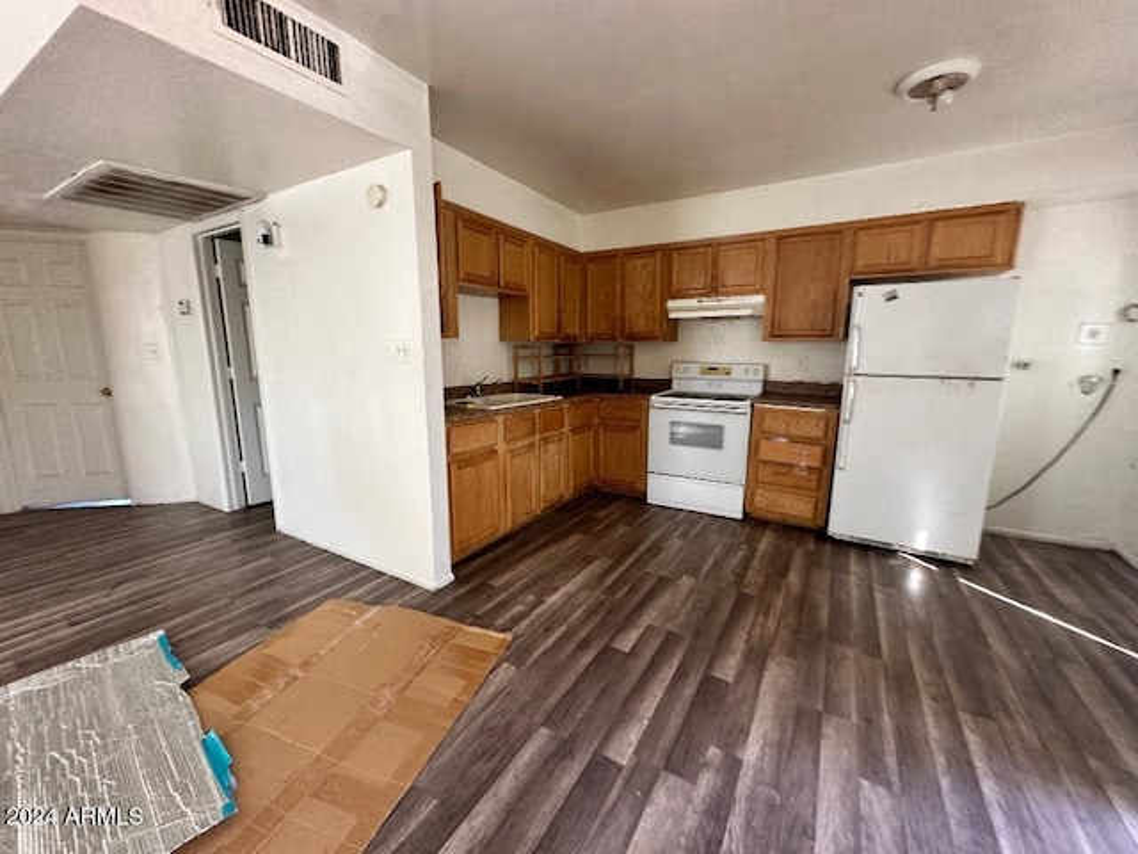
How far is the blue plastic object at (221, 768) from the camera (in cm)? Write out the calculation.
Edge pixels: (209, 729), (234, 813)
True size ≈ 28.3 cm
Size in pixels = √((234 − 209)² + (813 − 729)²) = 88 px
Focal length ≈ 450 px
Distance = focal length × true size / size in pixels = 450 × 28.3 / 88 = 144.7 cm
